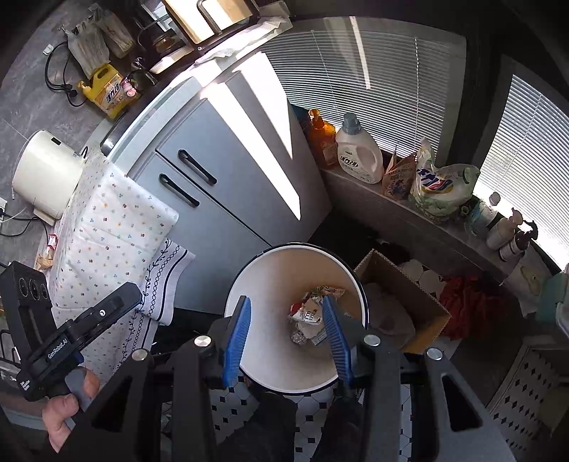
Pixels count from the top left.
Query: Is the camera more than 20 inches away from the spot at column 304, row 409? Reply YES or NO.
Result: YES
Query: Under 70 inches from the camera, the spot at column 247, row 396? Reply YES or NO.
Result: YES
Query: How much farther into the scene does the spot at column 349, row 212 lie than the spot at column 321, row 95?
Result: approx. 14.4 inches
Query: I want the one farther from the camera, the spot at column 301, row 318 or the spot at column 150, row 169.
Result: the spot at column 301, row 318
Query: Can you tell how far the spot at column 306, row 67 is from the camera?
Result: approx. 19.1 inches
